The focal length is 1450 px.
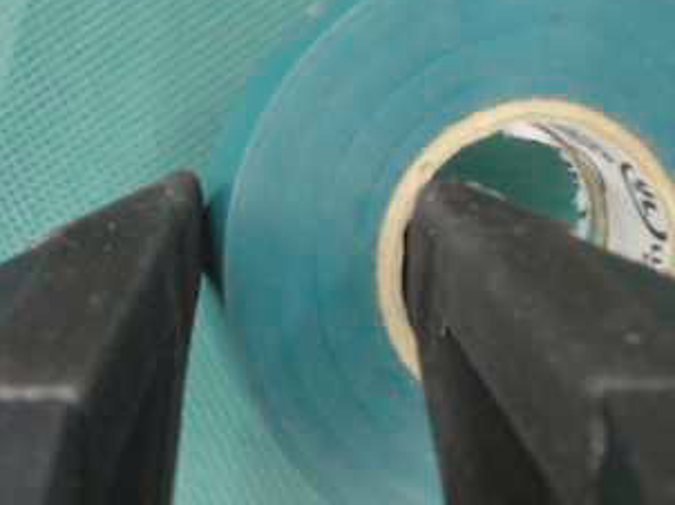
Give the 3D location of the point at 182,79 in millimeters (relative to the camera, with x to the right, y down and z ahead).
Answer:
(-21, -24, 198)

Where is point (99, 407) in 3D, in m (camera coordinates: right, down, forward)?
(-0.016, 0.011, 0.100)

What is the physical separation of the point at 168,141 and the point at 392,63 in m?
0.05

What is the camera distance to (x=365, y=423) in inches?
6.35

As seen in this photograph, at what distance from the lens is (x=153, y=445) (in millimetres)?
134

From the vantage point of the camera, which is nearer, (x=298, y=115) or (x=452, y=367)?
(x=452, y=367)

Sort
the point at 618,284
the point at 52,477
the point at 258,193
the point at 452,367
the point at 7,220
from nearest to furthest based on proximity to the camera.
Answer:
1. the point at 52,477
2. the point at 618,284
3. the point at 452,367
4. the point at 258,193
5. the point at 7,220

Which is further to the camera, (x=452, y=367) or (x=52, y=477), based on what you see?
(x=452, y=367)

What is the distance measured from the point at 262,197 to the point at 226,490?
0.06 meters

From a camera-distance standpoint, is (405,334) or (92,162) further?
(92,162)

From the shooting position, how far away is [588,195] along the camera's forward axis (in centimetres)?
18.3

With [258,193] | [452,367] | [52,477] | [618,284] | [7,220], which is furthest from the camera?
[7,220]

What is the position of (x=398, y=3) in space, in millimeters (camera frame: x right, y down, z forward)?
(7, -27, 160)

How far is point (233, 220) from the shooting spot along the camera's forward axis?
0.16m

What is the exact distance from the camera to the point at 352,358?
0.16 m

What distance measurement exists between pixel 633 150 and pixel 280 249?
4.2 cm

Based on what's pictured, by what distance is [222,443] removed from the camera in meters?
0.20

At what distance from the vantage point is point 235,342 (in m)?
0.16

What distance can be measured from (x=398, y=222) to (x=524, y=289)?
0.05 m

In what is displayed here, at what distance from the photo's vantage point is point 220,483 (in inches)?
8.07

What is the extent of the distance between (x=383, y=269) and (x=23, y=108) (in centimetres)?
6.1

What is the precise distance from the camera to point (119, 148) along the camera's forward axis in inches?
7.73
